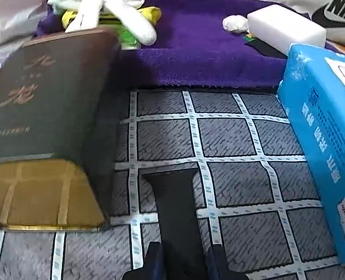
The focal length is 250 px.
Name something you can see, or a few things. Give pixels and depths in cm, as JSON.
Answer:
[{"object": "grey checked bedspread", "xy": [250, 132], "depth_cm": 17.6}, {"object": "black strap", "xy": [184, 252], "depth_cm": 11.5}, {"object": "purple towel", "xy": [200, 54], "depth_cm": 18.6}, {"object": "dark green book", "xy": [37, 120], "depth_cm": 9.0}]

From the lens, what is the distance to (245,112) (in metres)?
0.192

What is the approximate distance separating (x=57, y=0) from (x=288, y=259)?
309 millimetres

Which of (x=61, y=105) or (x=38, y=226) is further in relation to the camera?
(x=38, y=226)

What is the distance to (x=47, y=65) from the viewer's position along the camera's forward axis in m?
0.121

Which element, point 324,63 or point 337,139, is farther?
point 324,63

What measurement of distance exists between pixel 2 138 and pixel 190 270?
0.102 m

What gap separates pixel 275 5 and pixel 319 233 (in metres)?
0.264

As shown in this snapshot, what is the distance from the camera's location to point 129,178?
14.6cm

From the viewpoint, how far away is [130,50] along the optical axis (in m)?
0.182

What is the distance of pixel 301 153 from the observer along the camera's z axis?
0.552 ft

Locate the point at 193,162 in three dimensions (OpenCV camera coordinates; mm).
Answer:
(13, 14, 156)

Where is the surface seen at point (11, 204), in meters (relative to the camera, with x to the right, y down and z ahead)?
(-0.076, 0.026, 0.099)

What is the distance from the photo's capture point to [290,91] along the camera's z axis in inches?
7.25

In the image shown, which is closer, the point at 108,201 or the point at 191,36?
the point at 108,201

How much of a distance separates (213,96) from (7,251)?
18.5cm

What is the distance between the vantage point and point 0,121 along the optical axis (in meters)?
0.090

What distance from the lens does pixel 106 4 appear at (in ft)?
0.701
